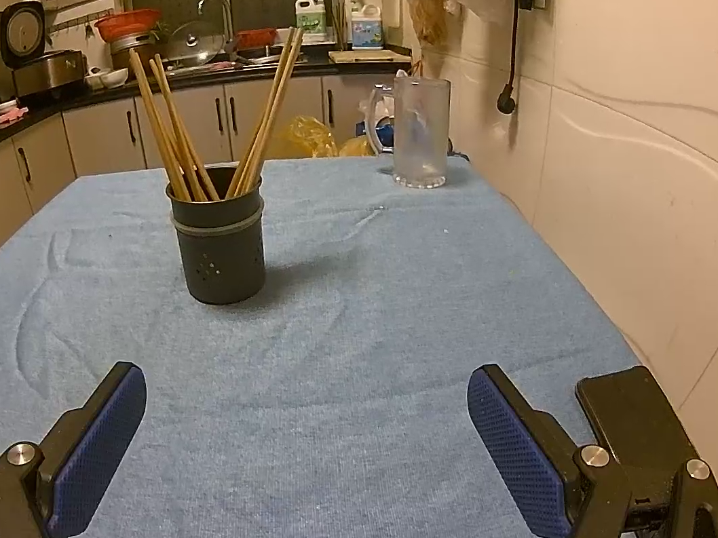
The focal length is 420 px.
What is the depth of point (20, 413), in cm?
24.2
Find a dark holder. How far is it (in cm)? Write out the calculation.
Location: (221, 250)
Endpoints: (178, 246), (262, 240)
Span in pixels = sqrt((262 - 178)^2 + (246 - 240)^2) = 84 px
Physical span ≈ 7.1 cm
Distance from the camera = focal length * physical span / span in pixels = 420 * 7.1 / 84 = 35.5 cm
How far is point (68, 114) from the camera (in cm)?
146.5
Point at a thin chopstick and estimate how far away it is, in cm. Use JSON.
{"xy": [165, 146], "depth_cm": 33.3}
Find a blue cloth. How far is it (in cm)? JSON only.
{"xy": [308, 492], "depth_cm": 20.5}
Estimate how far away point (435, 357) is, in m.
0.291
